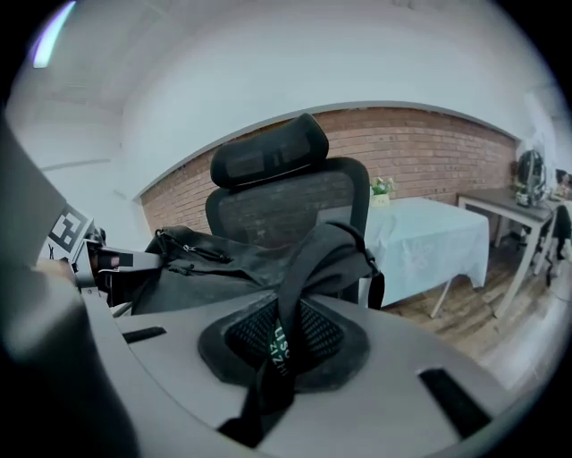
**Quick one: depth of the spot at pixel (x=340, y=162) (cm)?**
30.0

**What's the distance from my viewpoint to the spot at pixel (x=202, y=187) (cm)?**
109.2

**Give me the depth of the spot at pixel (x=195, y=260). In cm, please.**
18.6

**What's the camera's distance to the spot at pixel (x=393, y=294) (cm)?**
38.9

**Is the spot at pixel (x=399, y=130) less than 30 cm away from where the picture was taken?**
No

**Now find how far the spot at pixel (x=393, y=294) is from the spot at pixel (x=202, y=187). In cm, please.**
149.2

